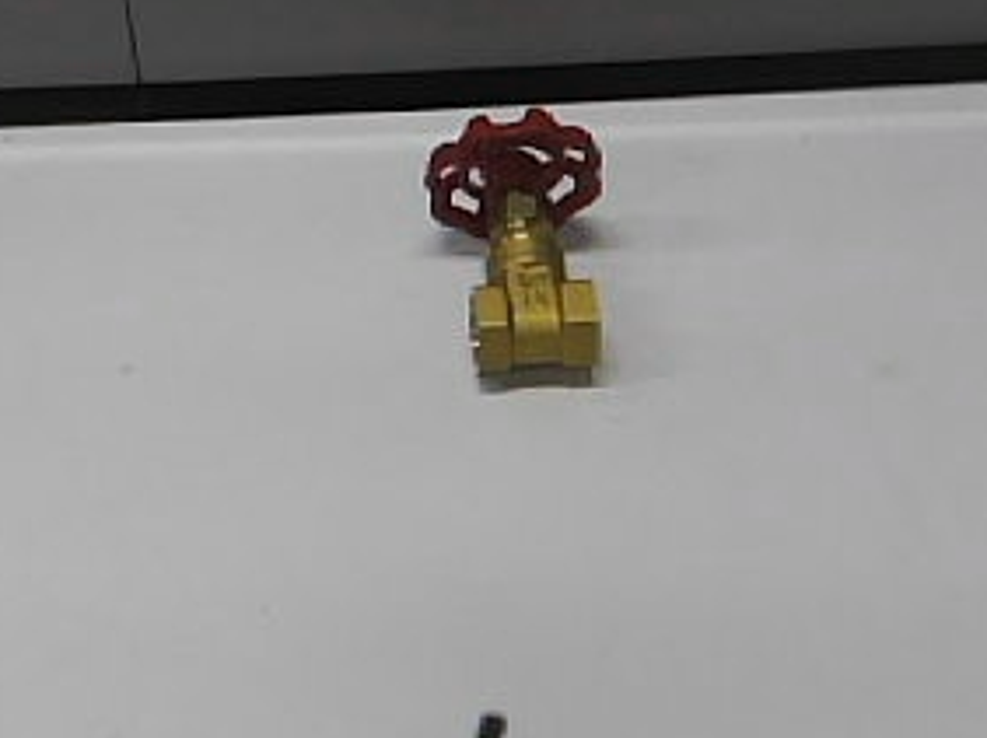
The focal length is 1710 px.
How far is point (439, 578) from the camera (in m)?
0.43
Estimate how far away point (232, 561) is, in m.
0.43
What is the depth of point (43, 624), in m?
0.42
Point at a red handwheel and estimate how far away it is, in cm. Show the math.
Position in the image: (540, 155)
Opposite edges: (429, 186), (597, 154)
Size in pixels = sqrt((597 - 429)^2 + (186 - 154)^2) = 171 px
Real size ≈ 4.9 cm
Depth = focal length * real size / size in pixels = 1710 * 4.9 / 171 = 49.0 cm
